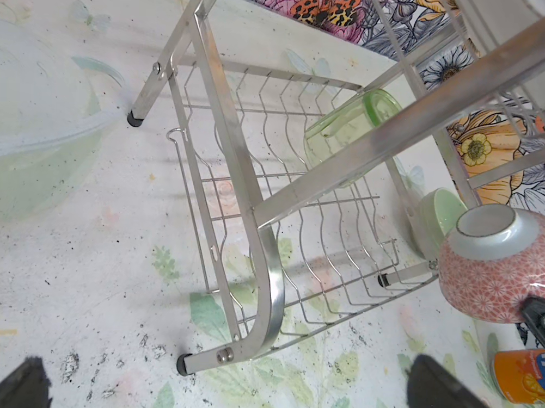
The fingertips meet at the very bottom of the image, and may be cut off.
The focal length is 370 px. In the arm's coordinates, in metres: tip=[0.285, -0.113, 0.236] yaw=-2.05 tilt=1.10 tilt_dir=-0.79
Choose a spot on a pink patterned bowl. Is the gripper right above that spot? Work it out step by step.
Pink patterned bowl: at (510, 257)
Where the gripper would land: (60, 405)
Gap right in the picture ≈ 0.300 m
Gap up in the picture ≈ 0.096 m
Picture right, in the arm's axes = (cos(yaw), sin(yaw)) = (cos(-2.05), sin(-2.05)) = (-0.461, -0.887)
Picture up, in the arm's axes = (-sin(yaw), cos(yaw)) = (0.887, -0.461)
Move = gap right × picture right + gap up × picture up = 0.300 × (-0.461, -0.887) + 0.096 × (0.887, -0.461) = (-0.053, -0.310) m
New position = tip + move = (0.285, -0.113) + (-0.053, -0.310) = (0.232, -0.423) m
Length of the move = √((-0.053)² + (-0.310)²) = 0.314 m
Lined up (within 0.02 m)? 0.314 ≥ 0.02, so no
